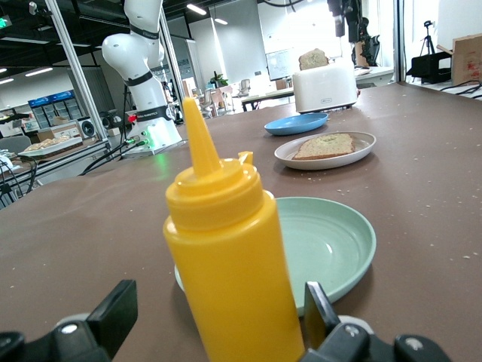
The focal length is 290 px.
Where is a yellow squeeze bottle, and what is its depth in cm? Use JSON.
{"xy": [223, 230], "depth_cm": 10.0}
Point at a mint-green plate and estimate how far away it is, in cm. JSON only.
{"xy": [328, 237], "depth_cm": 31.2}
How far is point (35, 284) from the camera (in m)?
0.36
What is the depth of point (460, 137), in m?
0.54
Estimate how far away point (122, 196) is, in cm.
63.1
